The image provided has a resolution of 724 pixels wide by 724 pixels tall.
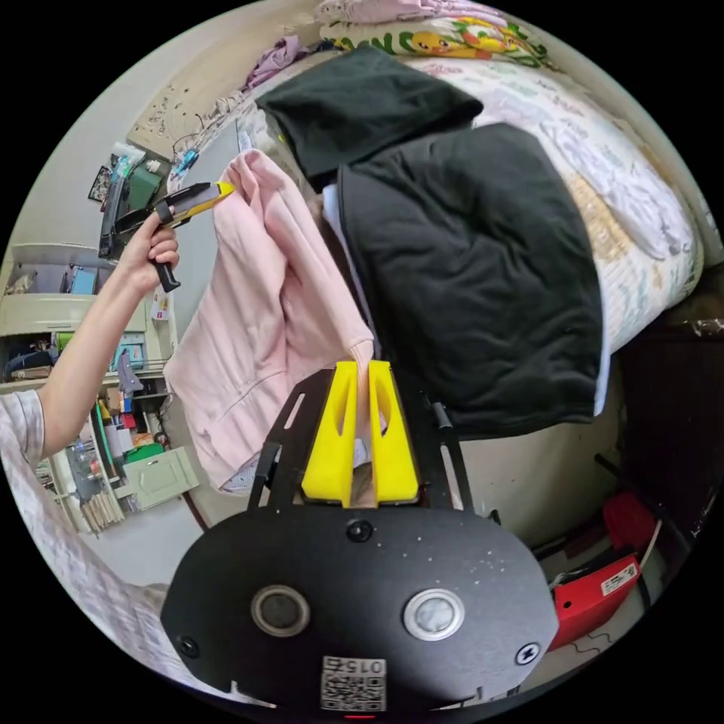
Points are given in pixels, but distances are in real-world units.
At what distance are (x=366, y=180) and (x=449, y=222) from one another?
8.8cm

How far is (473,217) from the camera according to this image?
143mm

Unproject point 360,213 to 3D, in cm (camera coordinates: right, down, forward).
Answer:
(0.1, -13.4, 15.8)

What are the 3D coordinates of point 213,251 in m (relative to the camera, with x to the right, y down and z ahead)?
(-0.349, -0.271, 0.388)

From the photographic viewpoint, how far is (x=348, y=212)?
0.522ft

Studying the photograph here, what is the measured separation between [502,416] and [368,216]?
8.39 inches

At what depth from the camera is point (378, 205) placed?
15.6cm

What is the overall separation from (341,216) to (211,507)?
2.289m

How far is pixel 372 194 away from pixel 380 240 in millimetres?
52

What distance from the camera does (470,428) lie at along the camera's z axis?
0.577 feet

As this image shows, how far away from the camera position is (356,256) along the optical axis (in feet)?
0.569

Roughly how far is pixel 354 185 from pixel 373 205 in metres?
0.032

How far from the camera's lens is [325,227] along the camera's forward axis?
0.740 feet

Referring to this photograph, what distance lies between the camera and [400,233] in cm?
15.5

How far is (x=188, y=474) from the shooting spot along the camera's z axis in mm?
1318

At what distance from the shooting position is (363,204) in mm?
157

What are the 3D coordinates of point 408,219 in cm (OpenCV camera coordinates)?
(4.2, -12.5, 15.4)
